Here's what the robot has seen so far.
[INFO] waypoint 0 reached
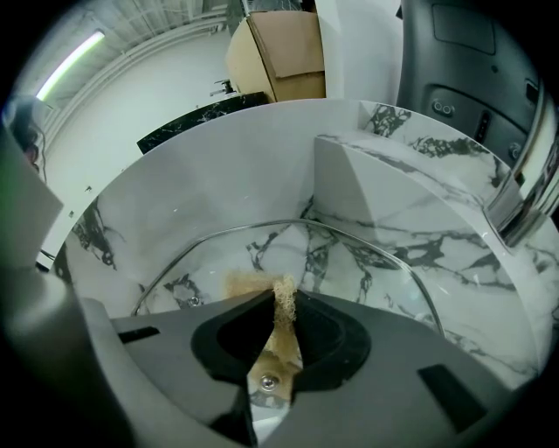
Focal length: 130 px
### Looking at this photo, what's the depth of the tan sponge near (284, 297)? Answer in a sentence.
The z-distance from the camera to the tan sponge near (284, 297) is 10.0 cm.

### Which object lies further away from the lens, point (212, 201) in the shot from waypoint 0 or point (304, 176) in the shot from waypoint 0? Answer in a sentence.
Of the two, point (212, 201) in the shot from waypoint 0 and point (304, 176) in the shot from waypoint 0, the farther is point (304, 176) in the shot from waypoint 0.

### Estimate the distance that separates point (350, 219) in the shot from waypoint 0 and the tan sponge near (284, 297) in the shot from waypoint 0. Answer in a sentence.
Taking depth into account, point (350, 219) in the shot from waypoint 0 and the tan sponge near (284, 297) in the shot from waypoint 0 are 11.4 cm apart.

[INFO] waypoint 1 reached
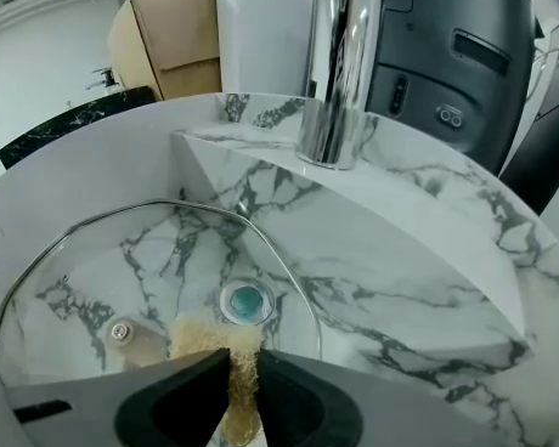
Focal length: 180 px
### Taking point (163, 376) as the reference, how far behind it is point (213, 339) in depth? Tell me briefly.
The range offset of point (213, 339) beyond point (163, 376) is 4.2 cm.

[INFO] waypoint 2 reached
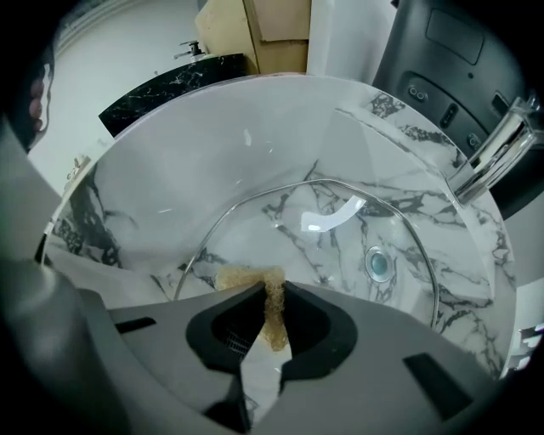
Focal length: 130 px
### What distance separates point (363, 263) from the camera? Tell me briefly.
The range from the camera to point (363, 263) is 16.7 cm.

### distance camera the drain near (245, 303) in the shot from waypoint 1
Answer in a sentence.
Along the camera's viewing axis, the drain near (245, 303) in the shot from waypoint 1 is 17.7 cm out.

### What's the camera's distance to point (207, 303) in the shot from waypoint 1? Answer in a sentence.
Measured from the camera, point (207, 303) in the shot from waypoint 1 is 16.9 cm away.

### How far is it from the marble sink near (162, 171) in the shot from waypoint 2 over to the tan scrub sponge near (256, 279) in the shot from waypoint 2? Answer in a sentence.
distance from the marble sink near (162, 171) in the shot from waypoint 2 to the tan scrub sponge near (256, 279) in the shot from waypoint 2 is roughly 11.2 cm

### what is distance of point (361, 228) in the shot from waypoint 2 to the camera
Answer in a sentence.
Measured from the camera, point (361, 228) in the shot from waypoint 2 is 19.3 cm away.

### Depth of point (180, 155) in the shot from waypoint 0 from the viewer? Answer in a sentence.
The distance from the camera to point (180, 155) in the shot from waypoint 0 is 8.6 cm.

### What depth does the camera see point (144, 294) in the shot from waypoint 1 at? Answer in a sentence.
The range from the camera to point (144, 294) in the shot from waypoint 1 is 15.9 cm.

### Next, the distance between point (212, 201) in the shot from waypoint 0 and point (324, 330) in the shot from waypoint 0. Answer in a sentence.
The estimated distance from point (324, 330) in the shot from waypoint 0 to point (212, 201) in the shot from waypoint 0 is 14.6 cm.

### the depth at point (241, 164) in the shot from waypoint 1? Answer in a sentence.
The z-distance from the camera to point (241, 164) in the shot from waypoint 1 is 15.6 cm.

